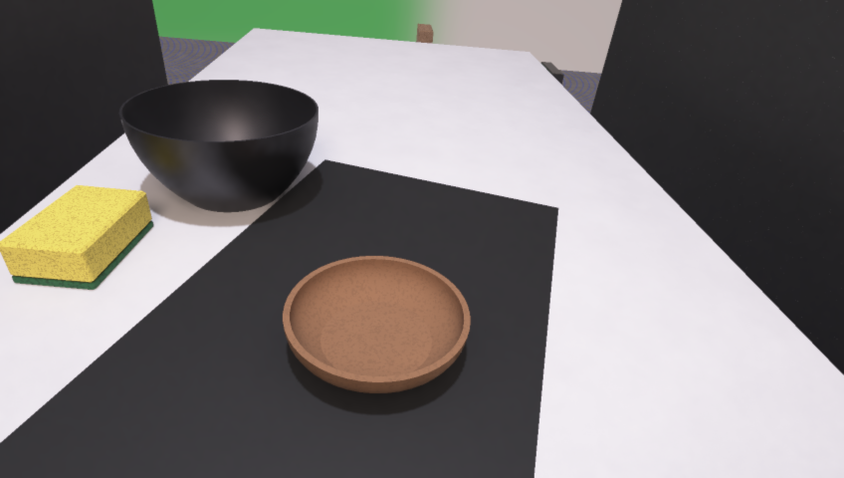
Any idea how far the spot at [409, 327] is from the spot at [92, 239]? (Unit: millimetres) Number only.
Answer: 225
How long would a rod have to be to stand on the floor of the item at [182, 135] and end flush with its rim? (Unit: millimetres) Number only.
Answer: 75
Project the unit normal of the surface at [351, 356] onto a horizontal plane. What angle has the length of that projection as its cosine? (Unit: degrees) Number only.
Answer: 90
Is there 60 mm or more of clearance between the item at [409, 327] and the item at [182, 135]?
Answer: Yes.
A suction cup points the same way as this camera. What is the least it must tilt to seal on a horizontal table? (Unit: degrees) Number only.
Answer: 57
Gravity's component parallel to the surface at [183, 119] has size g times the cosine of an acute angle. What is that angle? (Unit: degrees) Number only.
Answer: 18
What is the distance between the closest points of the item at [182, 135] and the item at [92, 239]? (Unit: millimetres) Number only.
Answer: 16
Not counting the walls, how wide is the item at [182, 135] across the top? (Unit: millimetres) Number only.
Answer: 159
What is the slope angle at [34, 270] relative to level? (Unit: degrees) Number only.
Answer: 90
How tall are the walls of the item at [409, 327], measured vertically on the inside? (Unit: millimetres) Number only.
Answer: 24
